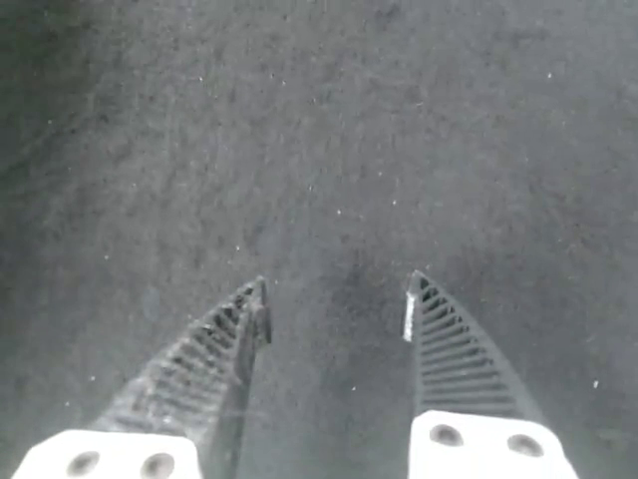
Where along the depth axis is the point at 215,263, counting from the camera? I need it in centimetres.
16.3 centimetres from the camera.
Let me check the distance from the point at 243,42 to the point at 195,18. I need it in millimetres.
It comes to 22 millimetres.
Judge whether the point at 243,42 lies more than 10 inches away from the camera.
nope
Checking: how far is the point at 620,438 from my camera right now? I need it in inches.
Roughly 6.1 inches.
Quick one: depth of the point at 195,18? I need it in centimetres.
Maybe 18.3 centimetres.
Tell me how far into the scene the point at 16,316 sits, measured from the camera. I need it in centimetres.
The point at 16,316 sits about 15.8 centimetres away.
